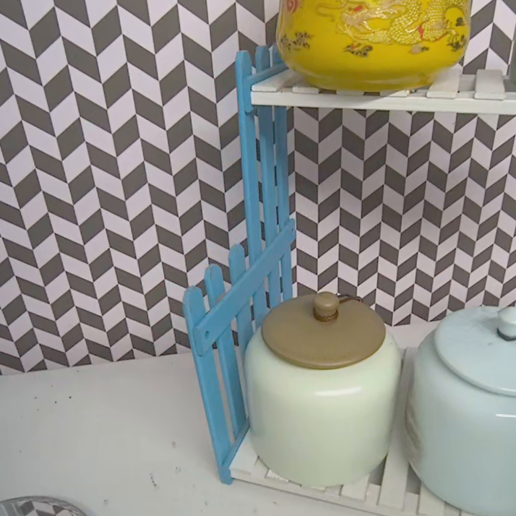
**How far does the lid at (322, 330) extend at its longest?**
3.9 inches.

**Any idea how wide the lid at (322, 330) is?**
2.4 inches.

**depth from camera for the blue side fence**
14.8 inches.

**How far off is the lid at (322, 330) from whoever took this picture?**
15.3 inches.

